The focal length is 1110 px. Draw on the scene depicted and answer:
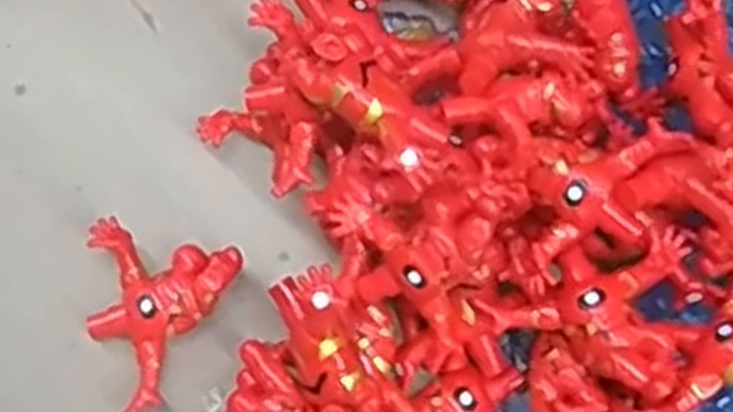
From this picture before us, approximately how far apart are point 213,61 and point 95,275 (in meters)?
0.069

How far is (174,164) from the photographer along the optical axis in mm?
306

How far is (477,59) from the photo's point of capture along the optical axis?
27.3 cm

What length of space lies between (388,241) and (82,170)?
92 mm

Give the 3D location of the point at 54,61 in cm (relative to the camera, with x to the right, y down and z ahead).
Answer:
(-8.9, -4.1, 31.0)

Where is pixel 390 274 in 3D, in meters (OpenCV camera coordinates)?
(0.006, 0.017, 0.274)

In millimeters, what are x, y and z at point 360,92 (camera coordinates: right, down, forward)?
(-1, -27, 261)

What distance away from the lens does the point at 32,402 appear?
11.34 inches

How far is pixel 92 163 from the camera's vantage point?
30.2 cm

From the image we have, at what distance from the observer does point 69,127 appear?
0.305 meters

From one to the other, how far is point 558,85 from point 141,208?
11.7cm

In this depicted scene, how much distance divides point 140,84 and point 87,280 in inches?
2.27

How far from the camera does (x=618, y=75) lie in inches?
11.06

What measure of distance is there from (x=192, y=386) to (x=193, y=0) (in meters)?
0.111

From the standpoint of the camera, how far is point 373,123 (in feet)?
0.862

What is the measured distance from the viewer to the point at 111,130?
0.306m

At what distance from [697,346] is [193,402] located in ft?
0.415

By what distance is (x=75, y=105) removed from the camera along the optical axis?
0.308m
